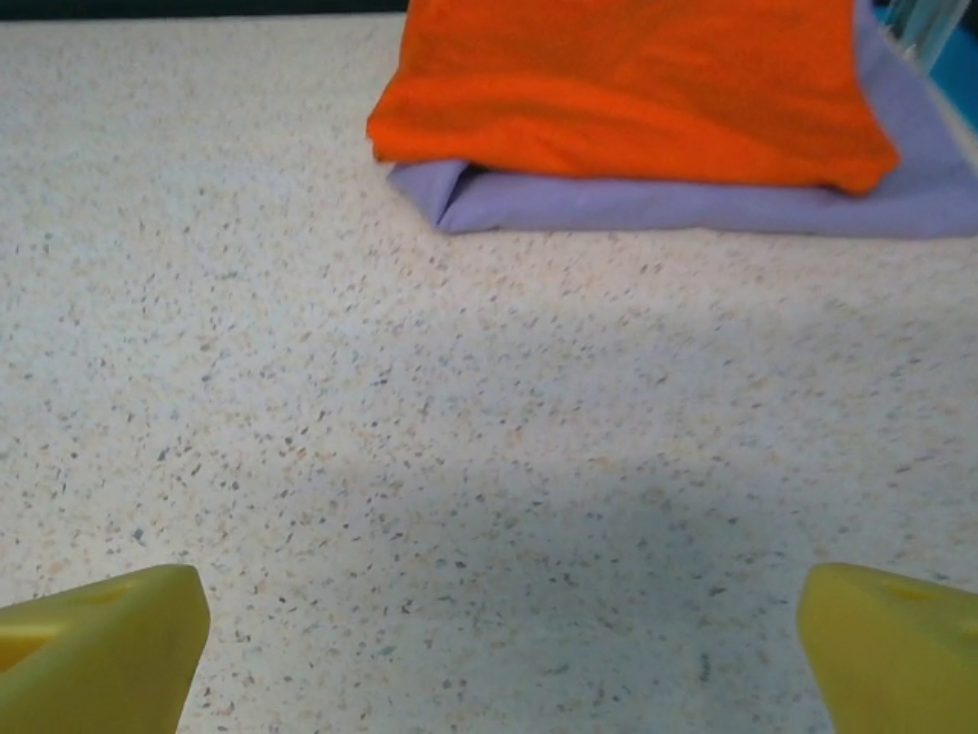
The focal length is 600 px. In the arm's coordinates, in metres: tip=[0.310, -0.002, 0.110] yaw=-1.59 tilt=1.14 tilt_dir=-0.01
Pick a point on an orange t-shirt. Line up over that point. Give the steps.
Orange t-shirt: at (642, 84)
Going straight down, the gripper lands at: (506, 711)
Gap right in the picture ≈ 0.071 m
Gap up in the picture ≈ 0.260 m
Picture right, in the arm's axes = (cos(yaw), sin(yaw)) = (cos(-1.59), sin(-1.59)) = (-0.019, -1.000)
Picture up, in the arm's axes = (-sin(yaw), cos(yaw)) = (1.000, -0.019)
Move = gap right · picture right + gap up · picture up = 0.071 · (-0.019, -1.000) + 0.260 · (1.000, -0.019) = (0.259, -0.076) m
New position = tip + move = (0.310, -0.002) + (0.259, -0.076) = (0.569, -0.078) m
Length of the move = √(0.259² + (-0.076)²) = 0.270 m
Already lined up (within 0.02 m)? 0.270 ≥ 0.02, so no
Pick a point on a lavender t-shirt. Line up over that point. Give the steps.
Lavender t-shirt: at (689, 202)
Going straight down, the gripper lands at: (506, 711)
Gap right in the picture ≈ 0.089 m
Gap up in the picture ≈ 0.206 m
Picture right, in the arm's axes = (cos(yaw), sin(yaw)) = (cos(-1.59), sin(-1.59)) = (-0.019, -1.000)
Picture up, in the arm's axes = (-sin(yaw), cos(yaw)) = (1.000, -0.019)
Move = gap right · picture right + gap up · picture up = 0.089 · (-0.019, -1.000) + 0.206 · (1.000, -0.019) = (0.204, -0.093) m
New position = tip + move = (0.310, -0.002) + (0.204, -0.093) = (0.514, -0.095) m
Length of the move = √(0.204² + (-0.093)²) = 0.224 m
Already lined up (within 0.02 m)? 0.224 ≥ 0.02, so no
